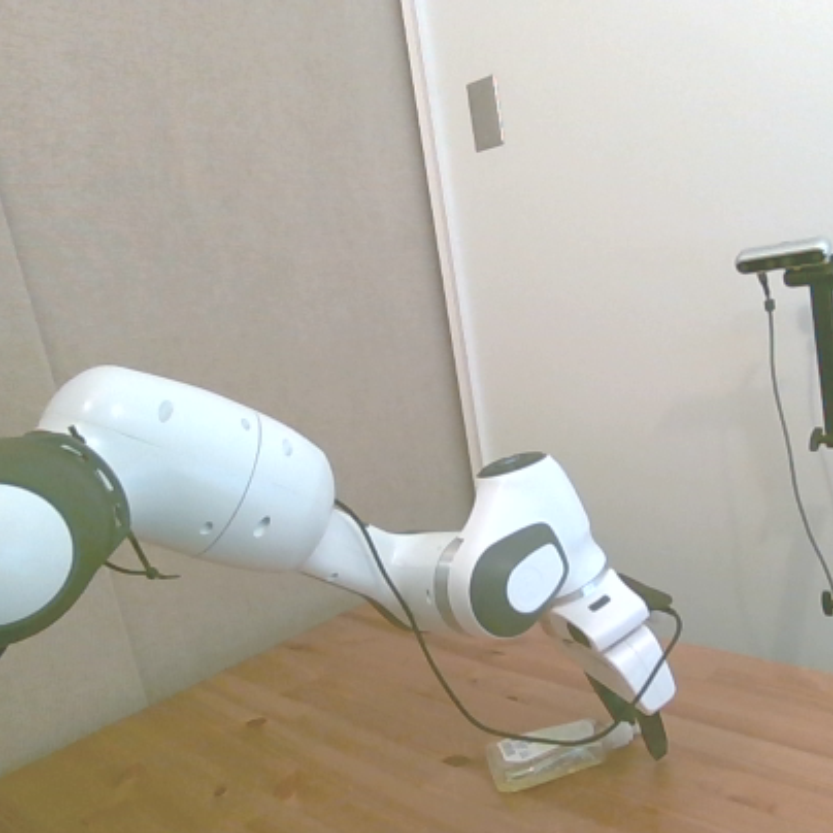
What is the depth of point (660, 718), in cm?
80.6
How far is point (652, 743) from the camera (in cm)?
81.1
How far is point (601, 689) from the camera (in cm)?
87.4
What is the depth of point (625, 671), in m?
0.72
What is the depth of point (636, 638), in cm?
73.5
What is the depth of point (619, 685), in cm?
77.1
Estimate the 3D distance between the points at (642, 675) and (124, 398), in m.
0.48
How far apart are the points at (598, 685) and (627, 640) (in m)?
0.16
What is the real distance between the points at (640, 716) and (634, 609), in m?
0.13
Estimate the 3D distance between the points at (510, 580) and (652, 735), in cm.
25.8
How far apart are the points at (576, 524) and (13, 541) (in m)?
0.46
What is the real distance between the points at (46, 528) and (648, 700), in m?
0.51
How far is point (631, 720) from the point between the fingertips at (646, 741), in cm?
3.5
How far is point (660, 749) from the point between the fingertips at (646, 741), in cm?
4.7
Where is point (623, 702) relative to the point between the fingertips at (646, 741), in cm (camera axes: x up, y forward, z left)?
3.6, 2.1, 2.2
